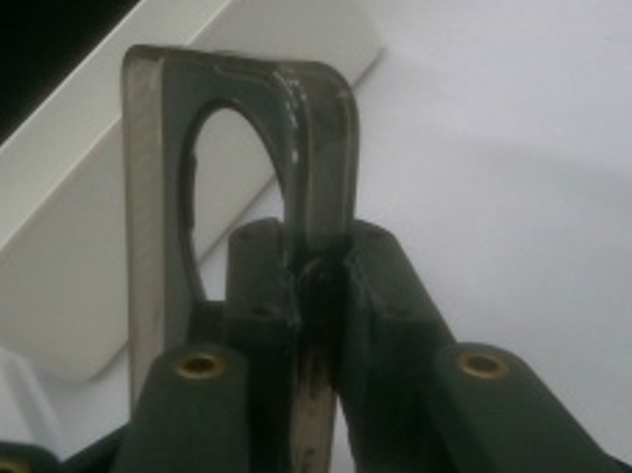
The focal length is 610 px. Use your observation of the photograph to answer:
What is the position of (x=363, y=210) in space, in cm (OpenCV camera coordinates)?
(2.2, -1.3, 29.4)

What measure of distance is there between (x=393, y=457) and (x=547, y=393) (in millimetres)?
21

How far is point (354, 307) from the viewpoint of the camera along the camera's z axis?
0.09m

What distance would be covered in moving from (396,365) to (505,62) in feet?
0.86

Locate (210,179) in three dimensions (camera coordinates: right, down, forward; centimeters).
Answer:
(-5.5, -2.9, 30.6)

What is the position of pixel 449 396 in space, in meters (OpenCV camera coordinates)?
(0.014, 0.017, 0.067)

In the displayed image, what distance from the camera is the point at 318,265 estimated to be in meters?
0.09

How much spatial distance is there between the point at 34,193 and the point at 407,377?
31.7 cm

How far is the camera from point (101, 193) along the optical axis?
27.1cm

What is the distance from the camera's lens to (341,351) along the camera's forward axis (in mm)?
90

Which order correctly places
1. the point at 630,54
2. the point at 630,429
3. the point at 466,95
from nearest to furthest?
1. the point at 630,429
2. the point at 630,54
3. the point at 466,95

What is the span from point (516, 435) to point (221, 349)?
34mm

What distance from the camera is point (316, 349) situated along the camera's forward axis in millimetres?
92

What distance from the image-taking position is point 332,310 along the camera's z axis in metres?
0.09

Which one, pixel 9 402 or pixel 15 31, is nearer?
pixel 9 402

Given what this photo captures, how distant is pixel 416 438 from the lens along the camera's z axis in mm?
78

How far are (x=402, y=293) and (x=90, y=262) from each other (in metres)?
0.23

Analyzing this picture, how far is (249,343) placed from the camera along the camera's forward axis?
7.6 cm

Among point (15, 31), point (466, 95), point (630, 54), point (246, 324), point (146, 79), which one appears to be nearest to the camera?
point (246, 324)

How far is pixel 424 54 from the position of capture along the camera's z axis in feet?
1.11

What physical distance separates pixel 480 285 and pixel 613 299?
0.04 metres

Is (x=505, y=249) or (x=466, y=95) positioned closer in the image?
(x=505, y=249)

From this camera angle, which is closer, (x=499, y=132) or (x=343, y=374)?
(x=343, y=374)
